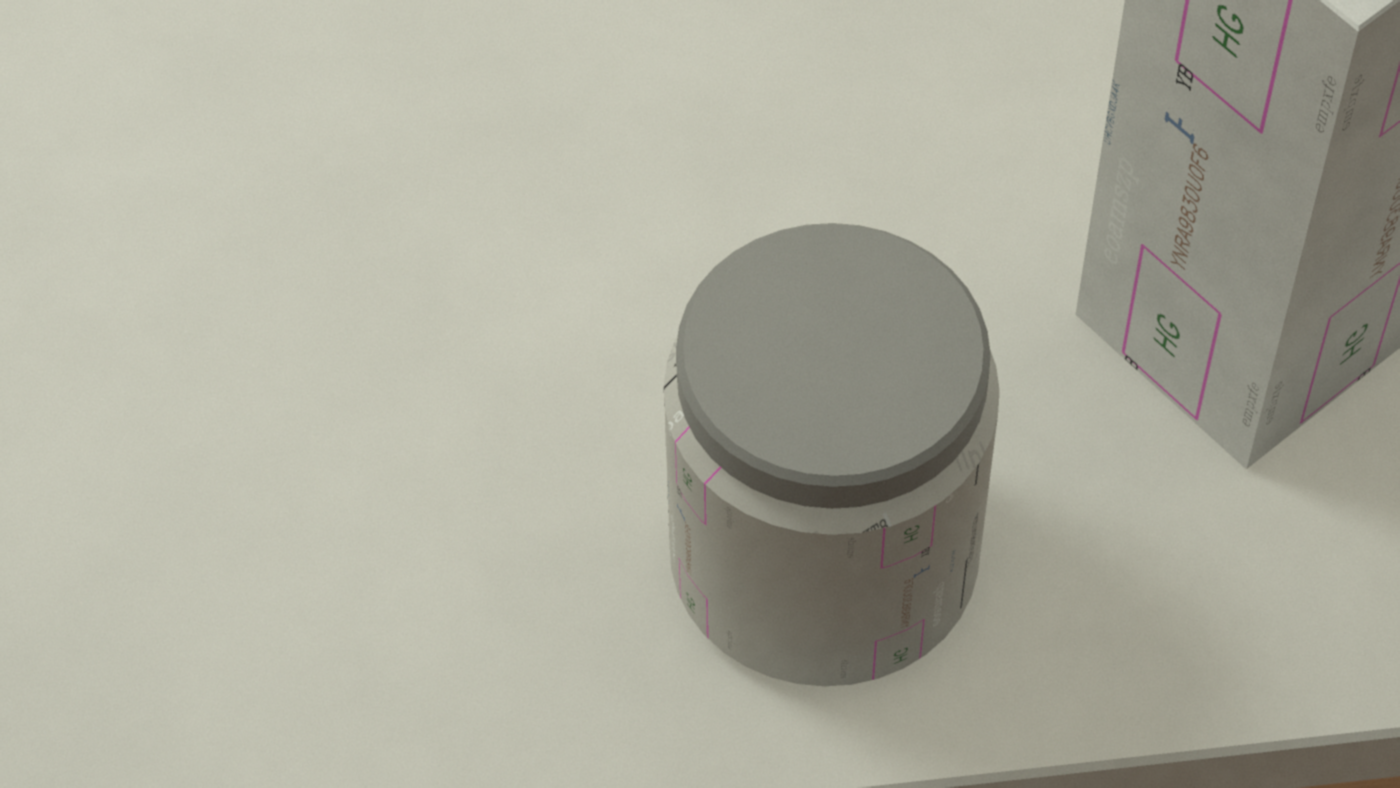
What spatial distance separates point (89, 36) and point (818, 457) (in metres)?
0.337

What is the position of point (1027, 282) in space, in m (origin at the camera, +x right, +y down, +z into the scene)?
(0.099, -0.034, 0.973)

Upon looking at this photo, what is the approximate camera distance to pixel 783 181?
0.994 metres

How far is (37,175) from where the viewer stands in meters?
0.998

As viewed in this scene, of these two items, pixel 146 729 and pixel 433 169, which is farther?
pixel 433 169

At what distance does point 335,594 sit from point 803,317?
0.173 m

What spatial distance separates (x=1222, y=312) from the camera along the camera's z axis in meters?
0.894

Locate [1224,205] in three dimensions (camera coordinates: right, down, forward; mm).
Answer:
(140, -50, 860)

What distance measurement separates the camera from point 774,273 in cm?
84.2

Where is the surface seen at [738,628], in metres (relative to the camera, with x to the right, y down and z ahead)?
(0.011, 0.064, 0.881)

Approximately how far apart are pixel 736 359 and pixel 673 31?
22.6 centimetres

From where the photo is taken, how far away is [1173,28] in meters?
0.830

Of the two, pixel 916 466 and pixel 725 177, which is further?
pixel 725 177

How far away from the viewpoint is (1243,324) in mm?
889

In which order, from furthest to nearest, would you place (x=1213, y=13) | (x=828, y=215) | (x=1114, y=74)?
1. (x=828, y=215)
2. (x=1114, y=74)
3. (x=1213, y=13)

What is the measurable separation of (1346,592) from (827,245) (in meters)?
0.190

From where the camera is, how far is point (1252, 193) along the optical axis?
2.775ft

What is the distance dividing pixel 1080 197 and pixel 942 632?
16.5 cm

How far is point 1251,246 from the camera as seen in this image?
86.2 centimetres

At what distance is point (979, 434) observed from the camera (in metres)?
0.835

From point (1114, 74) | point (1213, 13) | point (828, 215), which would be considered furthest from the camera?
point (828, 215)

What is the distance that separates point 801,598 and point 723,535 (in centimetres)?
2.8
